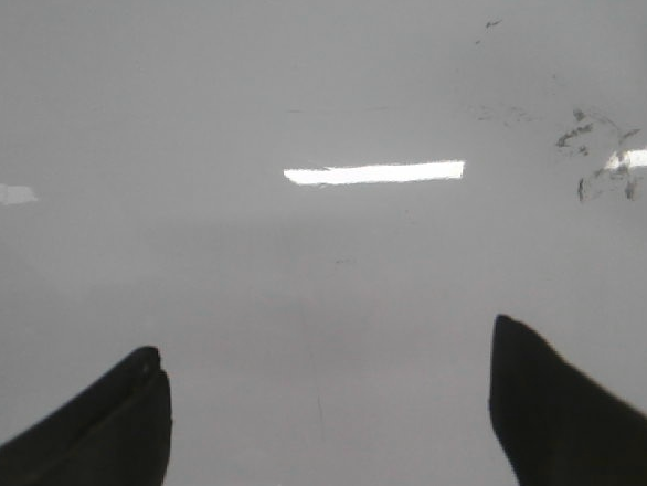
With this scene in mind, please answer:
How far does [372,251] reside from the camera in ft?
1.161

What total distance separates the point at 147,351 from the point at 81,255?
0.280m

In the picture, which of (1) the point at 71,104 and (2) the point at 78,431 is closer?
(2) the point at 78,431

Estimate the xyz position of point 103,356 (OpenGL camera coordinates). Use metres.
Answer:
(-0.144, -0.074, -0.358)

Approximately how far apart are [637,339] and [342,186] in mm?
209

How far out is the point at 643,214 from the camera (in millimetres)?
348

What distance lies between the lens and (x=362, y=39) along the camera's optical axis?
356 millimetres

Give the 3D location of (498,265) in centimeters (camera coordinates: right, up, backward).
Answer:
(11.3, -1.5, -35.2)

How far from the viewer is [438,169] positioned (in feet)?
1.160

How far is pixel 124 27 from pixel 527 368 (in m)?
0.352

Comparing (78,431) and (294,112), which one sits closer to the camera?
(78,431)

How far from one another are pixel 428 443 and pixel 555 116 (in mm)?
226

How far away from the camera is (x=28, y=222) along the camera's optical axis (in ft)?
1.185

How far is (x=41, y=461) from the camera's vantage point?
0.074 m

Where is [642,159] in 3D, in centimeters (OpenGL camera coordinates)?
(20.3, 5.3, -34.8)

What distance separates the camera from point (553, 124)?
1.152ft

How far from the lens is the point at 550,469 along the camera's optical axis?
9.1cm

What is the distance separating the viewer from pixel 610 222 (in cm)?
34.9

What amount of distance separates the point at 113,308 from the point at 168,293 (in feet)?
0.124

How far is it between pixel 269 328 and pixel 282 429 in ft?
0.213

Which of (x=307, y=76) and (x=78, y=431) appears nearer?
(x=78, y=431)
